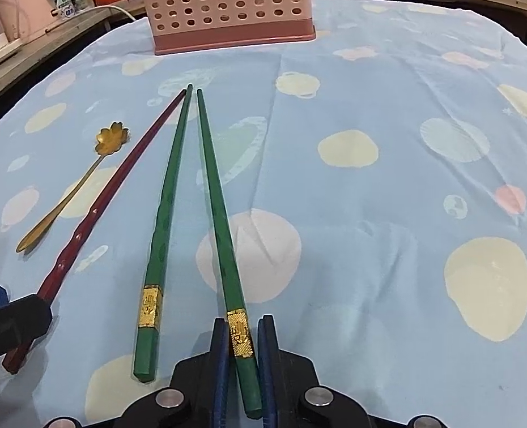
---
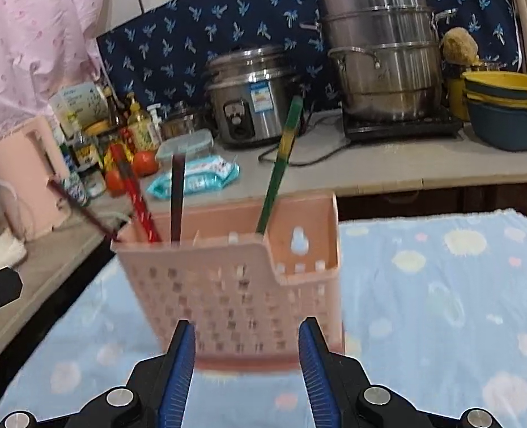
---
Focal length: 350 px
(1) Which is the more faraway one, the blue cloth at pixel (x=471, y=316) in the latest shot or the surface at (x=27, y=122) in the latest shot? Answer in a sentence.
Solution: The surface at (x=27, y=122) in the latest shot is the more distant one.
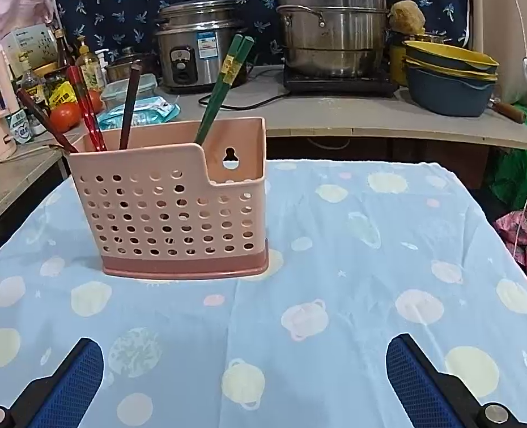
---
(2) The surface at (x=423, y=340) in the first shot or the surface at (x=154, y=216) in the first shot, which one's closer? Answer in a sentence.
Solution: The surface at (x=423, y=340) in the first shot is closest.
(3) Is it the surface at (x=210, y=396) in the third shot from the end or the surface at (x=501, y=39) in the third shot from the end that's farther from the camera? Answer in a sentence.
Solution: That's the surface at (x=501, y=39) in the third shot from the end.
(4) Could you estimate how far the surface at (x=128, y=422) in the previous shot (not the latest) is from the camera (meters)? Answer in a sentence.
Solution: It's roughly 0.065 meters from the lens.
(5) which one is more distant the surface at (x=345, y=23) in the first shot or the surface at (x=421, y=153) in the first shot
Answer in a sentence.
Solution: That's the surface at (x=345, y=23) in the first shot.
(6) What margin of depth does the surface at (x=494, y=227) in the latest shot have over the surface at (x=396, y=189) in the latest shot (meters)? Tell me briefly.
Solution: 0.272 meters farther.
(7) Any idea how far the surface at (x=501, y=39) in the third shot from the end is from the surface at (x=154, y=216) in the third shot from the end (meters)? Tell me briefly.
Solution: Just about 0.459 meters.
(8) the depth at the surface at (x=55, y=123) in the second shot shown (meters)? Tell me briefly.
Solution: Around 0.983 meters.
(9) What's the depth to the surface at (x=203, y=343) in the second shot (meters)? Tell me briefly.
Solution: Maybe 0.300 meters.
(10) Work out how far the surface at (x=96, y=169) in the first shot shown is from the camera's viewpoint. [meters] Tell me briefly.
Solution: 0.214 meters, roughly.
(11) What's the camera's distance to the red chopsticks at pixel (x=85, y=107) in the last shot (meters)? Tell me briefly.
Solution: Around 0.311 meters.
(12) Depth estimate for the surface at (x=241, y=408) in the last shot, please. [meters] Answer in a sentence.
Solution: Its depth is about 0.228 meters.
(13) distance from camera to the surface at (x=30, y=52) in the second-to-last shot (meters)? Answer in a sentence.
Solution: It's about 0.834 meters away.
